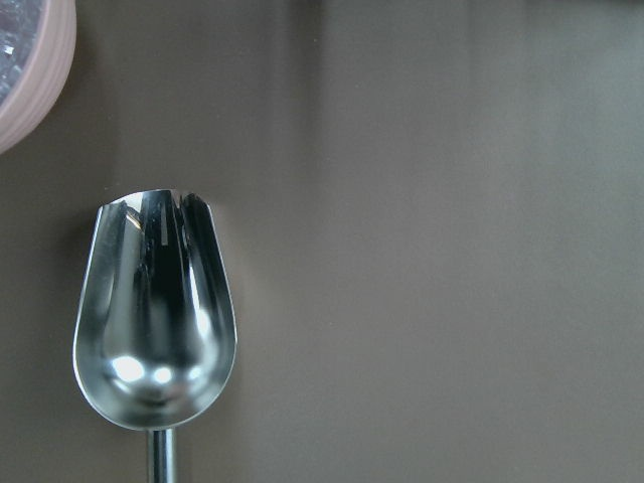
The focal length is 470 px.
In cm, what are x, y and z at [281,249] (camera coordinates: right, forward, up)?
(-2.9, 32.2, -0.6)

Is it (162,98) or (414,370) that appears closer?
(162,98)

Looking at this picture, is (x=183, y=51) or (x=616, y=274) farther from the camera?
(x=616, y=274)

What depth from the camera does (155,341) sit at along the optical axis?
0.966ft

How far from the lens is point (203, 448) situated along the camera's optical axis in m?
0.325

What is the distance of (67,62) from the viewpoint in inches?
10.31

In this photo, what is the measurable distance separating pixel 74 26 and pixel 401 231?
0.238 meters

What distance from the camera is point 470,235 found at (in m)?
0.331

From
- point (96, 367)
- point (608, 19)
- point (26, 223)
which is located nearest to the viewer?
point (96, 367)

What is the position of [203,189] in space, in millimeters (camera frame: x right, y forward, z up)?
(-81, 316, 34)

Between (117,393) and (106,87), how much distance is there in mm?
198

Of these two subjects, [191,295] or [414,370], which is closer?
[191,295]

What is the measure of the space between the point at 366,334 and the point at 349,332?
0.040 feet

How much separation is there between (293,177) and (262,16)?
0.110 metres

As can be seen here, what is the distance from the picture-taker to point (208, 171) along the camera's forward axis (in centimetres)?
31.6

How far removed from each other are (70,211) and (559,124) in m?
0.344

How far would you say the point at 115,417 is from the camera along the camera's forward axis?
0.277m

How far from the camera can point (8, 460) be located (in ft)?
1.034

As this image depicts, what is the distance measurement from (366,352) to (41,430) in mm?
229

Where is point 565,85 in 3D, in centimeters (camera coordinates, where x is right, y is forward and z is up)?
(17.2, 33.0, 11.0)

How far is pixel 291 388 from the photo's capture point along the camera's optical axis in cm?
32.7

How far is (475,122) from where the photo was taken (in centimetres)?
32.7

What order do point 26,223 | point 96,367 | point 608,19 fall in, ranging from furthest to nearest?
1. point 608,19
2. point 26,223
3. point 96,367
